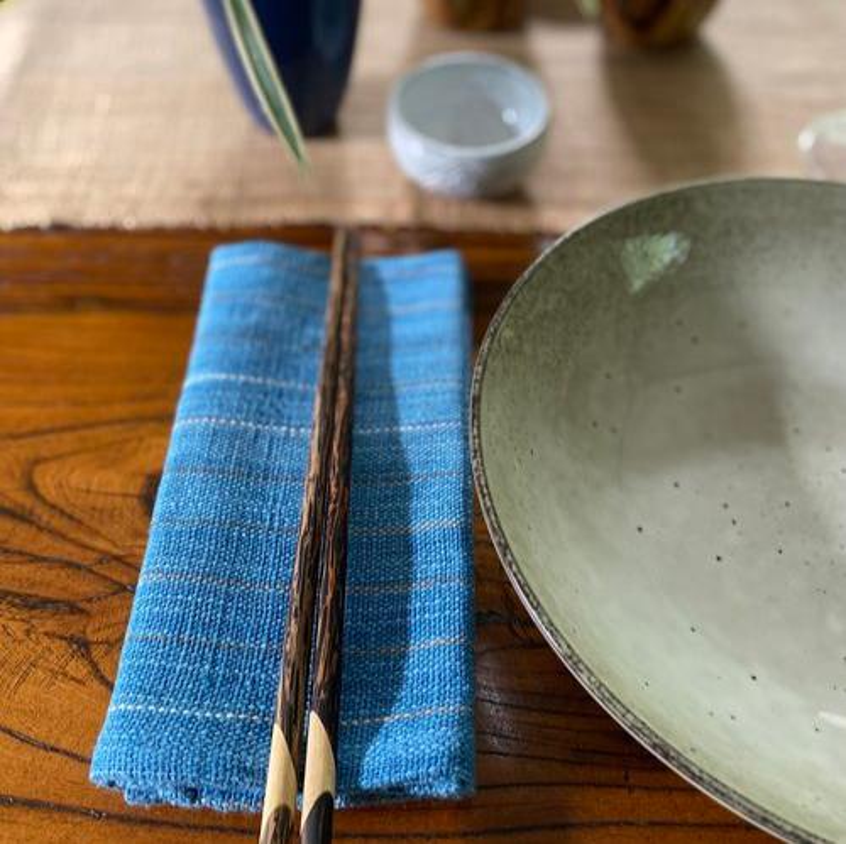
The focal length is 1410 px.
Edge to edge, how wide is the small white ceramic cup?
2.6 in

Could you tell me whether the blue woven napkin at pixel (x=254, y=542) would fit into a gap 8 in wide?
Yes

How far is the blue woven napkin at pixel (x=254, y=542) from where the picture was taken?
17.3 in

Along the viewing direction, how far away is the small white ceramic cup?
23.2 in

